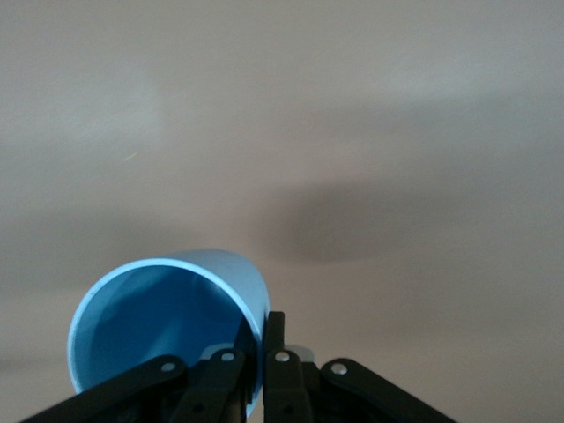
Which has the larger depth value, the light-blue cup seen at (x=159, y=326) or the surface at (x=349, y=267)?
The surface at (x=349, y=267).
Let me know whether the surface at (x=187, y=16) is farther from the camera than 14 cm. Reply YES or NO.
YES.
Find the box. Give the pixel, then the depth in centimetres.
I can't spot any box.
